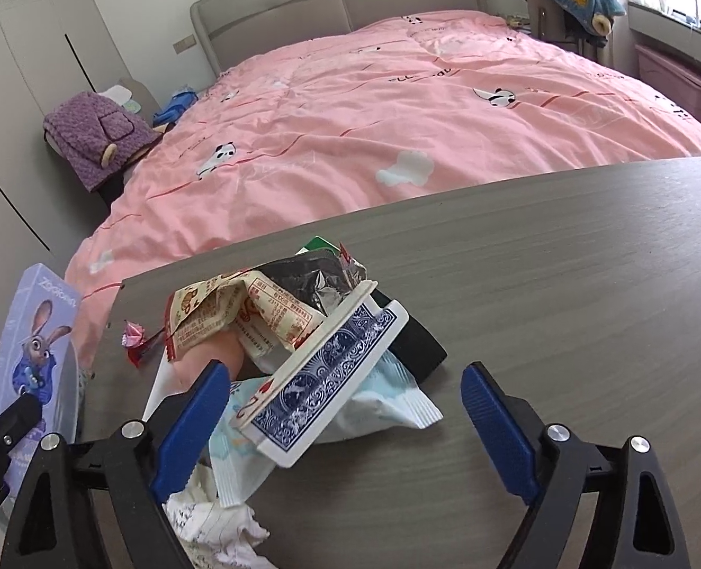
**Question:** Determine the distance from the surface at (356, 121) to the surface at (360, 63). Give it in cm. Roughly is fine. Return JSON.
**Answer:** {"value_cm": 49}

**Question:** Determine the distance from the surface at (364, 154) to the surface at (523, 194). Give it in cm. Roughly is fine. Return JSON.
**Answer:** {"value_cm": 27}

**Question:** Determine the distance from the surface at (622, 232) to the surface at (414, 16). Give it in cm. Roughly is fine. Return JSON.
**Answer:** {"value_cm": 197}

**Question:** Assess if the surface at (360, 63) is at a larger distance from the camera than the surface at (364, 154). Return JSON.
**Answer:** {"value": true}

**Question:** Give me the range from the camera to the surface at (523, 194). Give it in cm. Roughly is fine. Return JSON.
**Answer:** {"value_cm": 22}

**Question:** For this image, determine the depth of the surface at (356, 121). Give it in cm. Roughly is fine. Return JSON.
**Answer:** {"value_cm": 51}

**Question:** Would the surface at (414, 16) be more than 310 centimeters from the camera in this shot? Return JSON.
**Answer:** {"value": false}

